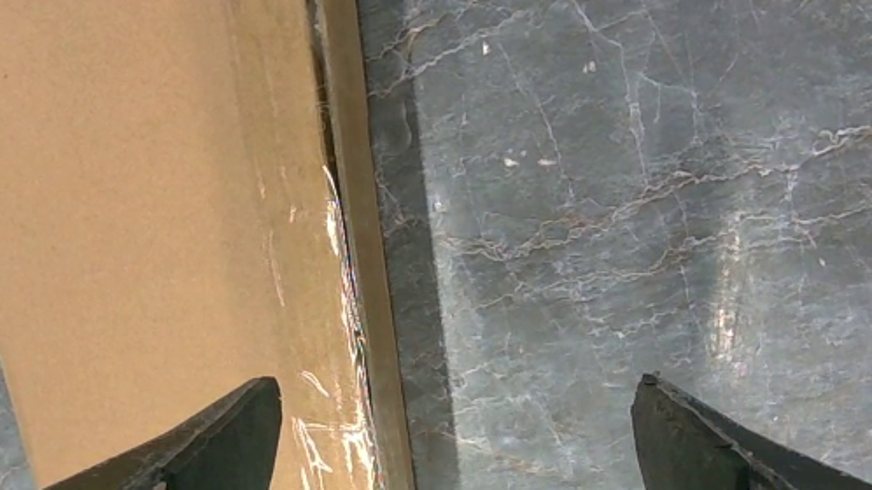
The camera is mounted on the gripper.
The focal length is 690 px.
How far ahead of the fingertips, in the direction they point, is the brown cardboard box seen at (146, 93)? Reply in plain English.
Looks like 8.5 cm.
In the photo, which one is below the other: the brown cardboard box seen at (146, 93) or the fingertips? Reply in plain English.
The fingertips appear below the brown cardboard box seen at (146, 93) in the photo.
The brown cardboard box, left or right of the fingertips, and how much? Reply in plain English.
8.4 cm left to line up with the brown cardboard box.
